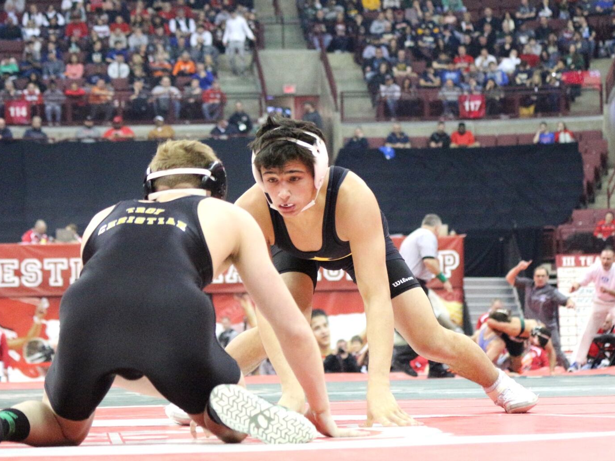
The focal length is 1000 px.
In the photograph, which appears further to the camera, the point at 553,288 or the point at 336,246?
the point at 553,288

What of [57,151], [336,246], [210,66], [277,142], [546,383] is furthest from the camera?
[210,66]

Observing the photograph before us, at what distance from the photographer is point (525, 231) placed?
53.7 ft

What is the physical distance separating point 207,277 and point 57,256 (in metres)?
10.3

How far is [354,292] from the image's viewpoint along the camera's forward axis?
504 inches

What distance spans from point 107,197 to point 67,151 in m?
1.06

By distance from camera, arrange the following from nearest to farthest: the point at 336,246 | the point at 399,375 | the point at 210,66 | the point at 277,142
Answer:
the point at 277,142, the point at 336,246, the point at 399,375, the point at 210,66

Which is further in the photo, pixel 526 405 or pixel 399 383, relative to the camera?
pixel 399 383

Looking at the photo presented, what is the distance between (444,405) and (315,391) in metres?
2.44

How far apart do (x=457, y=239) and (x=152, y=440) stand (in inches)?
402

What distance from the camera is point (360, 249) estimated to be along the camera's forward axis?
13.1 feet

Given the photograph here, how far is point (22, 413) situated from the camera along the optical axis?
2913 mm

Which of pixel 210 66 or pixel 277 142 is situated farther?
pixel 210 66

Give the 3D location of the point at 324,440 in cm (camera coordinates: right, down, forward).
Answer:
(5, 61, 293)

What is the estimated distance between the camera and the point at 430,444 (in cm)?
272

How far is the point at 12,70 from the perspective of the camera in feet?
67.3

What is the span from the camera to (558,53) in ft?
72.2

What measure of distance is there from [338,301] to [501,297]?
3665 mm

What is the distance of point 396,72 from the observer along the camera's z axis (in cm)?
2156

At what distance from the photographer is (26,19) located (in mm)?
22318

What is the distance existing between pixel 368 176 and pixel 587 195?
169 inches

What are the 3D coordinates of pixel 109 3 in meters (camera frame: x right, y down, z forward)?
(-4.54, -5.19, 23.02)

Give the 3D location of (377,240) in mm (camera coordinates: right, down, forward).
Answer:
(283, 40, 4026)
